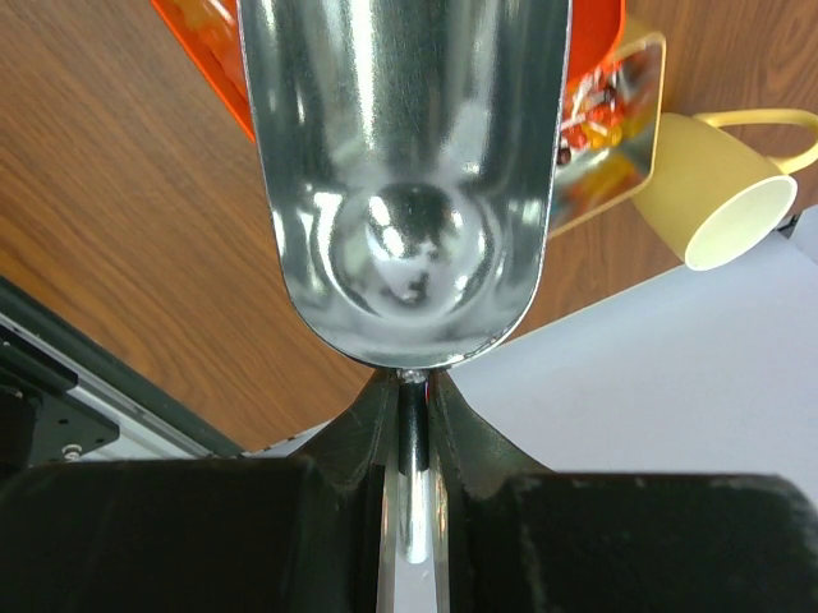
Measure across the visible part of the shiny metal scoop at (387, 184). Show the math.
Real size ≈ 5.7 cm
Opposite edges: (266, 184), (551, 184)
Apparent size = 551 − 266 = 285 px
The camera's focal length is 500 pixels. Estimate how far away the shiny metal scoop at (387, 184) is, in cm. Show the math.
Depth = focal length × real size ÷ apparent size = 500 × 5.7 ÷ 285 = 10.0 cm
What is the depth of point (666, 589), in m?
0.03
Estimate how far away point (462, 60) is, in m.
0.09
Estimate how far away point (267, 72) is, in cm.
8.8
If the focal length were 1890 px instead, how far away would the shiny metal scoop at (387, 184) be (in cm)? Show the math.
Depth = focal length × real size ÷ apparent size = 1890 × 5.7 ÷ 285 = 37.8 cm
